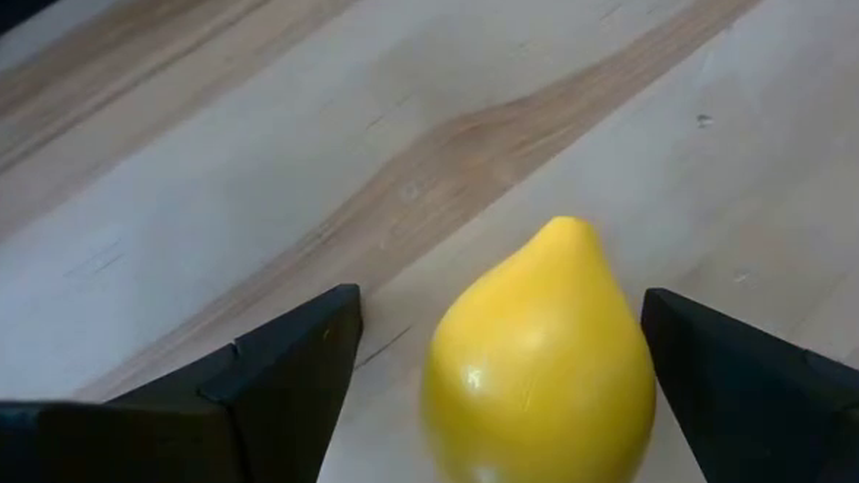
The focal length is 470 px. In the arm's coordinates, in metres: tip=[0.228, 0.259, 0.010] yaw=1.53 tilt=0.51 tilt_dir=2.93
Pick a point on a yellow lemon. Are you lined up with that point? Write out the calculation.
Yellow lemon: pixel (538, 391)
Where the gripper would land: (505, 317)
Gap right in the picture ≈ -0.001 m
Gap up in the picture ≈ -0.012 m
Picture right, in the arm's axes = (cos(yaw), sin(yaw)) = (cos(1.53), sin(1.53)) = (0.041, 0.999)
Picture up, in the arm's axes = (-sin(yaw), cos(yaw)) = (-0.999, 0.041)
Move = gap right × picture right + gap up × picture up = -0.001 × (0.041, 0.999) + (-0.012) × (-0.999, 0.041) = (0.012, -0.001) m
Goal = tip + move = (0.228, 0.259) + (0.012, -0.001) = (0.240, 0.258) m
Length of the move = √(0.012² + (-0.001)²) = 0.012 m
Lined up (within 0.02 m)? 0.012 < 0.02, so yes
